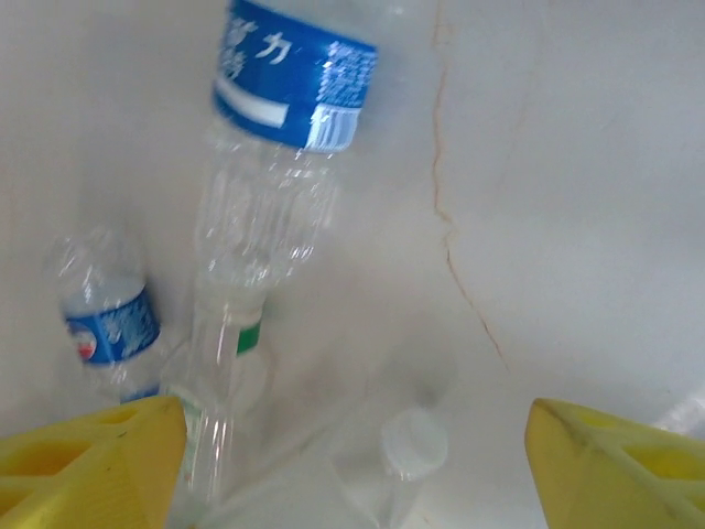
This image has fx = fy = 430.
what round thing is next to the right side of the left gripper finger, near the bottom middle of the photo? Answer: a white bottle cap
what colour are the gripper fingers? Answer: yellow
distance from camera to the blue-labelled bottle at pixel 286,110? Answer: Maybe 16.2 cm.
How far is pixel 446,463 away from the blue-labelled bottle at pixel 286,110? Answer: The distance is about 20.5 cm.
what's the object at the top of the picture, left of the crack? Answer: a clear plastic bottle
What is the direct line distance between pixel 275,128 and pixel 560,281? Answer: Best guess: 13.6 cm.
